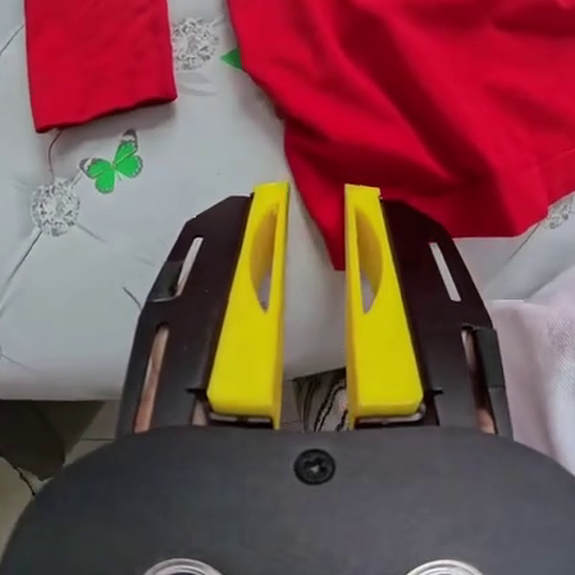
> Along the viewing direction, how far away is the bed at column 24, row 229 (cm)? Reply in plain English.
The estimated depth of the bed at column 24, row 229 from the camera is 17.2 cm.
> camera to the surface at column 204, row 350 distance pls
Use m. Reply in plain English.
Seen from the camera, the surface at column 204, row 350 lies at a depth of 0.077 m.
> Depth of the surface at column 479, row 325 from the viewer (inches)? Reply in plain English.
Along the camera's viewing axis, the surface at column 479, row 325 is 3.0 in out.
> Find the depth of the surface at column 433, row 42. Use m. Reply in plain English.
Along the camera's viewing axis, the surface at column 433, row 42 is 0.138 m out.
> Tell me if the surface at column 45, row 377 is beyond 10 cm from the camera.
Yes.
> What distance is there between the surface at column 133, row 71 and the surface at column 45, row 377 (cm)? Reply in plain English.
As the crow flies, the surface at column 133, row 71 to the surface at column 45, row 377 is 18.7 cm.
